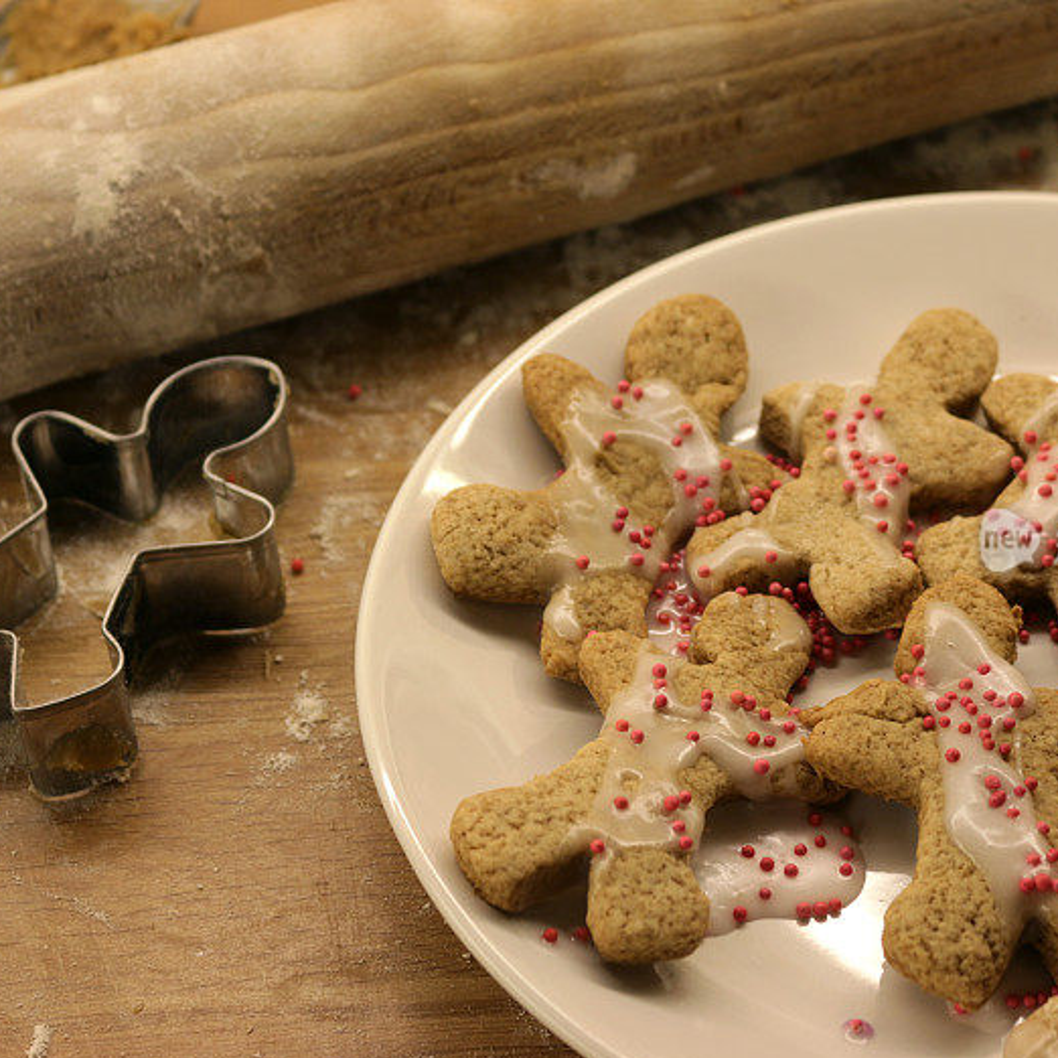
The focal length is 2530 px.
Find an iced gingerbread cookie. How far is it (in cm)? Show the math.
Pixel: (977, 791)
Edge pixels: (945, 580), (994, 990)
Apparent span = √((994 - 945)² + (990 - 580)²) = 413 px
Actual span ≈ 5.8 cm
Depth = focal length · actual span / apparent span = 2530 · 5.8 / 413 = 35.5 cm
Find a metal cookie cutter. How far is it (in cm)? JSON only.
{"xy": [146, 596], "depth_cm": 39.6}
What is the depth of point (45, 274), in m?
0.416
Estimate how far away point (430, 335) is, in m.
0.456
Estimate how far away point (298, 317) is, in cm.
45.8
